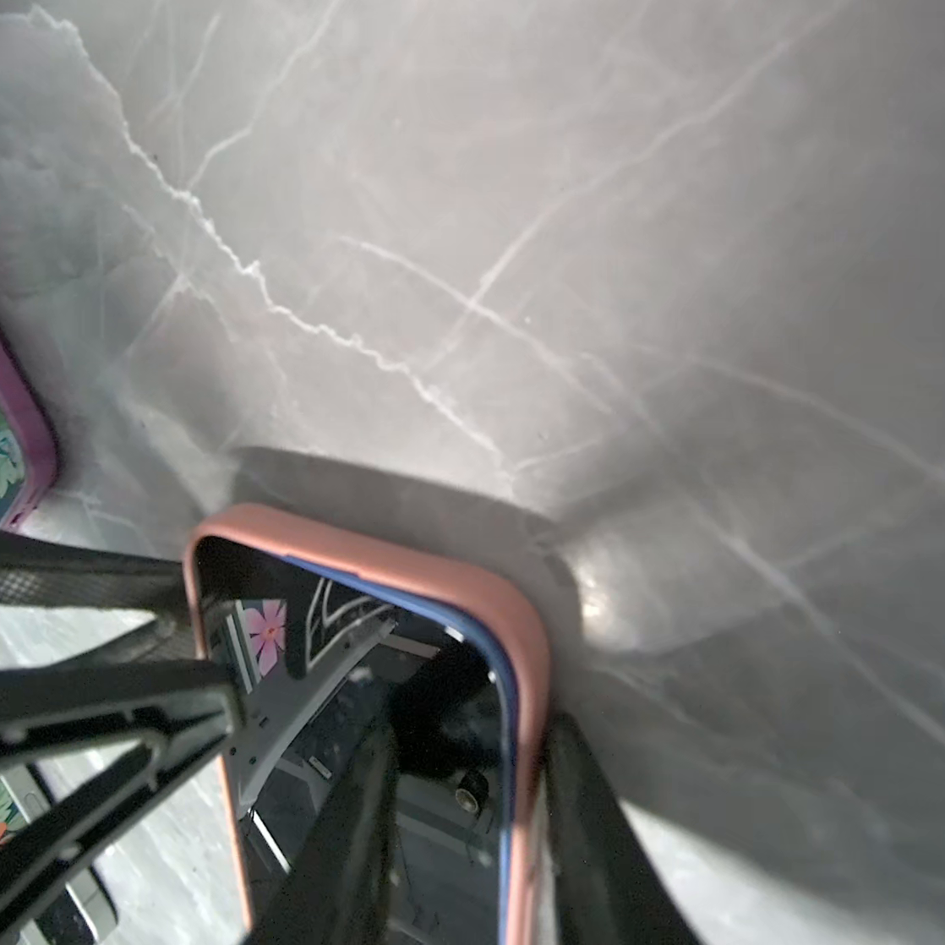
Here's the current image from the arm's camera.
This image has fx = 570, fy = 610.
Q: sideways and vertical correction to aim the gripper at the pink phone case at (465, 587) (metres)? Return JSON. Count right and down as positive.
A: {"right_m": 0.002, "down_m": -0.025}
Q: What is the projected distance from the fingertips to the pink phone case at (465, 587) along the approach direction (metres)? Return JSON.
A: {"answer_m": 0.008}
